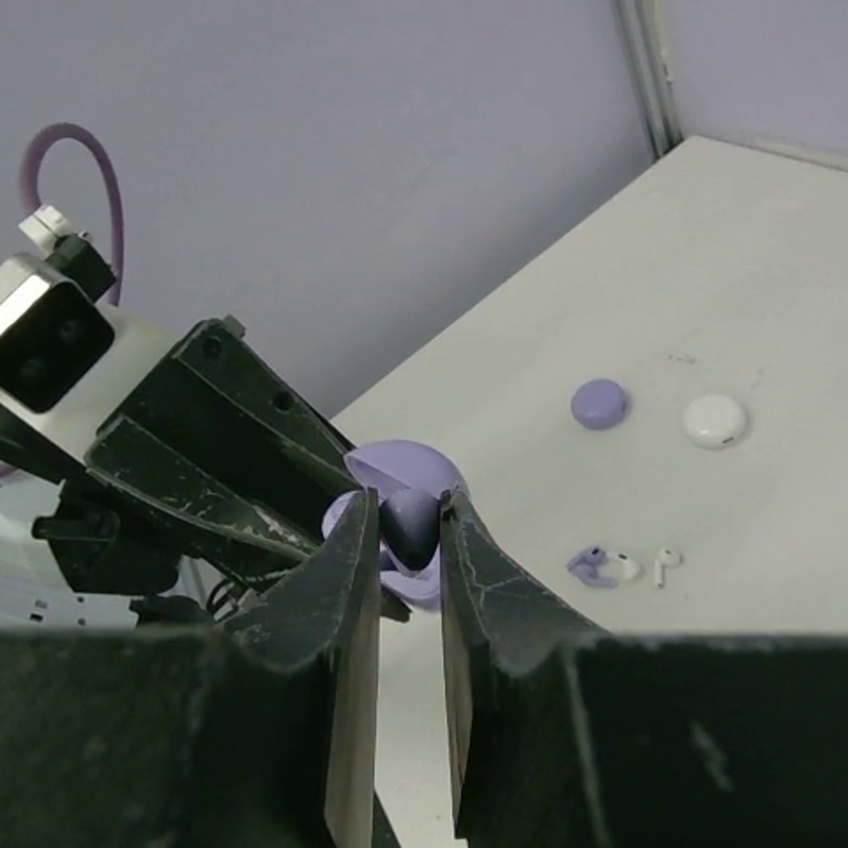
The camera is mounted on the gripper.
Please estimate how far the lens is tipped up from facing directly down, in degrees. 48 degrees
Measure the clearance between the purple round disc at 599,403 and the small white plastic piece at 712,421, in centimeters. 5.5 centimeters
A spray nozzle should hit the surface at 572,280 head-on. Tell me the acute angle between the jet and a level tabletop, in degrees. 90 degrees
